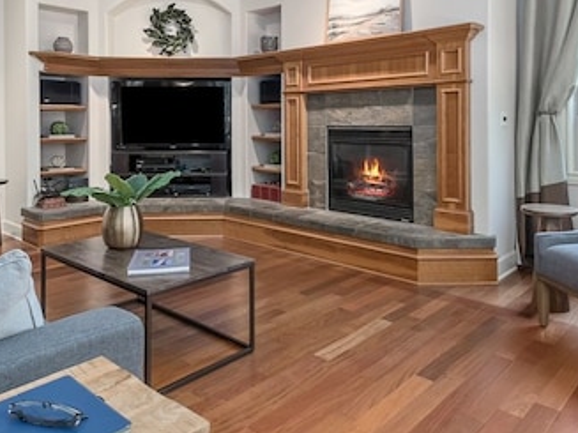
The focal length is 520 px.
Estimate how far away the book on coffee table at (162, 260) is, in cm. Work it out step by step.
Opposite edges: (127, 264), (190, 260)
True span ≈ 29.8 cm
Span in the image = √((190 - 127)² + (264 - 260)²) = 63 px
Depth = focal length × true span / span in the image = 520 × 29.8 / 63 = 246.0 cm
